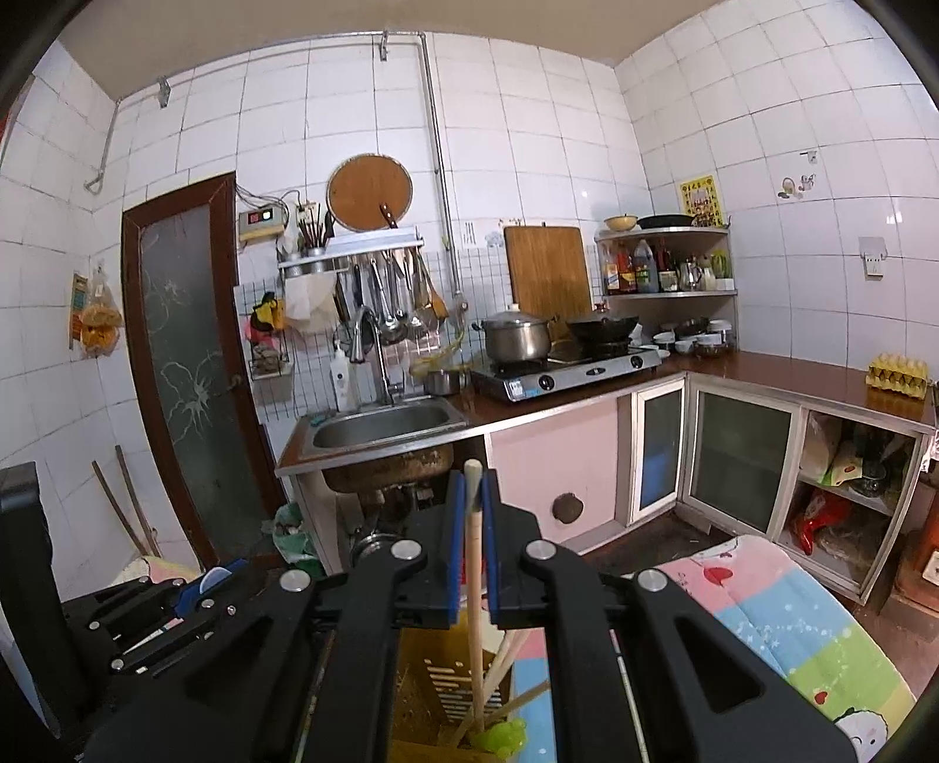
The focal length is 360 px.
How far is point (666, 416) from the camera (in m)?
1.324
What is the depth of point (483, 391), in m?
1.348
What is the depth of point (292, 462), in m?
0.913
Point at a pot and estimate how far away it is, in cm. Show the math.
Position in the image: (516, 337)
Opposite edges: (486, 352), (548, 321)
Apparent size = √((548 - 486)² + (352 - 321)²) = 69 px
Actual size ≈ 25.2 cm
Depth = focal length · actual size / apparent size = 360 · 25.2 / 69 = 131.5 cm
